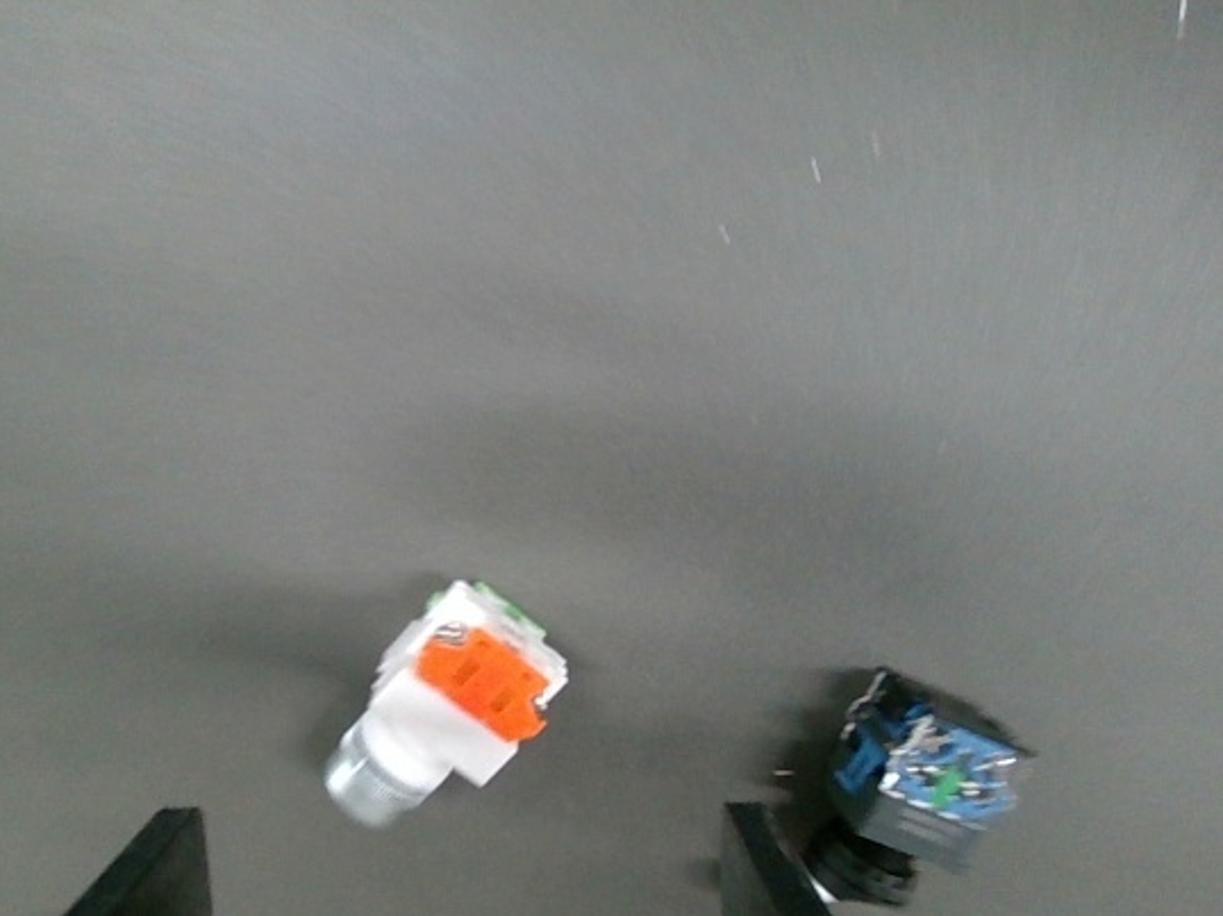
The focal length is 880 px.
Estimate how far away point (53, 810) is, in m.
0.26
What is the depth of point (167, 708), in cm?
25.0
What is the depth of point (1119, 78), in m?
0.20
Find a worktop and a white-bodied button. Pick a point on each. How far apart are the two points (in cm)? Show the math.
Worktop: pixel (473, 248), depth ~ 21.1 cm
White-bodied button: pixel (451, 708), depth ~ 21.9 cm
Offset in the image plane ~ 11.2 cm
Depth offset = 21.9 - 21.1 = 0.8 cm
Distance = sqrt(offset in the image plane**2 + depth offset**2) = sqrt(11.2**2 + 0.8**2) = 11.2 cm
